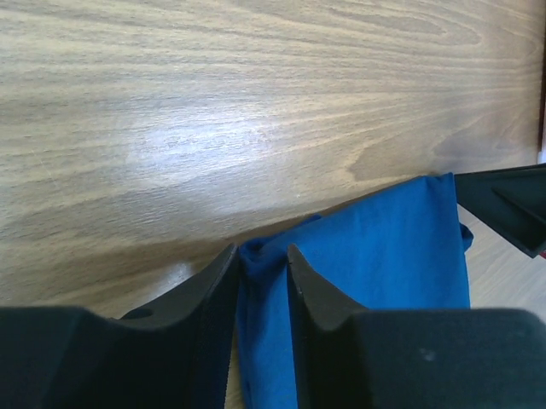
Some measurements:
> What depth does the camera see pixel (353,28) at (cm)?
20.9
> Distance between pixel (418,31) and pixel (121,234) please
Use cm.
25.2
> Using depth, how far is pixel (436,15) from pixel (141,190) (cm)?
26.5
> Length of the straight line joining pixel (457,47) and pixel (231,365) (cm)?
31.0
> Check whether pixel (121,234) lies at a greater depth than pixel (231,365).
no
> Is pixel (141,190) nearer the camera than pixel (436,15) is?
yes
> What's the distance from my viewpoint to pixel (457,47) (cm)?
28.8
